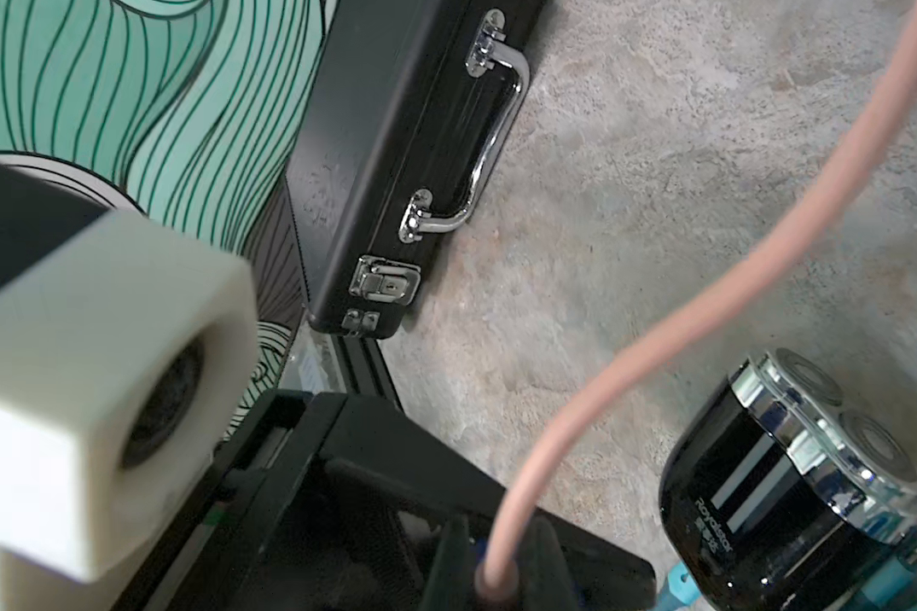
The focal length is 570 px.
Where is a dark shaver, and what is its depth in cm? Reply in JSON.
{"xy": [791, 500], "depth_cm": 15.2}
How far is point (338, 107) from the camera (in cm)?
39.9
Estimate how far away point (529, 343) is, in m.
0.295
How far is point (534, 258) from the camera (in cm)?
30.4
